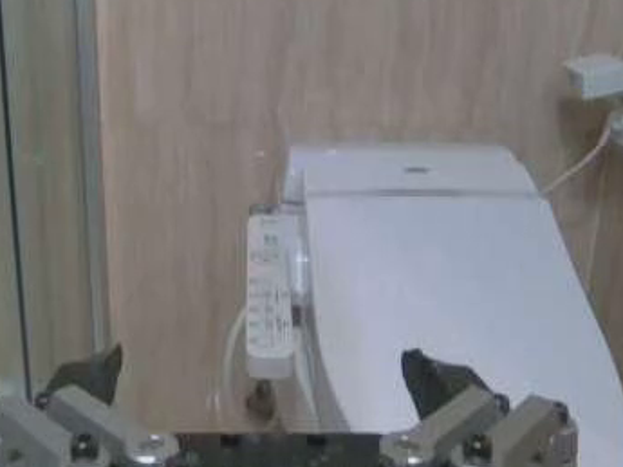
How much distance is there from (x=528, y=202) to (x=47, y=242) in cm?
88.2

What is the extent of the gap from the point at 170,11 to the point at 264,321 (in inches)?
22.48

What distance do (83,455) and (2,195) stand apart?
814mm

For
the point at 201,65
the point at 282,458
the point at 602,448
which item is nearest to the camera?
the point at 282,458

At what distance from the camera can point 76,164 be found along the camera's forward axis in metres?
1.167

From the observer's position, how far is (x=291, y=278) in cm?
93.8

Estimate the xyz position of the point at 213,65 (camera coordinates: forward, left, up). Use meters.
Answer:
(1.176, 0.203, 0.259)

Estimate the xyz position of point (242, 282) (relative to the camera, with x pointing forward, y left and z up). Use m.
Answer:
(1.289, 0.155, -0.079)

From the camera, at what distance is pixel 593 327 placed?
32.08 inches

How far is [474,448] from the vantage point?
0.533ft

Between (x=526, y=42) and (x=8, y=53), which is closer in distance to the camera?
(x=8, y=53)

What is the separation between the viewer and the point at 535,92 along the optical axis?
126.1cm

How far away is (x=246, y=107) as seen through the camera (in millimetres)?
1205

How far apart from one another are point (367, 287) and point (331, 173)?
216 mm

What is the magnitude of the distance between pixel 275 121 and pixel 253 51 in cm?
11.9

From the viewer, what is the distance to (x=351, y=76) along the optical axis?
1.213 m

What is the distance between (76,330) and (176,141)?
379 millimetres

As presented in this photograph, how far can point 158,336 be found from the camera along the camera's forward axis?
1.299m

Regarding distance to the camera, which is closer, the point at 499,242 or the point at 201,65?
the point at 499,242

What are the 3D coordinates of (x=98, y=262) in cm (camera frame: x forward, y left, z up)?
(123.2, 46.5, -4.7)

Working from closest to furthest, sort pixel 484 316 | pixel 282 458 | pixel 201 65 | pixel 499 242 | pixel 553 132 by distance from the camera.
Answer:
pixel 282 458
pixel 484 316
pixel 499 242
pixel 201 65
pixel 553 132

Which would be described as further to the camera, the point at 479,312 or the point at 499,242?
the point at 499,242

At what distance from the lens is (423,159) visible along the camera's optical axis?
1039 mm
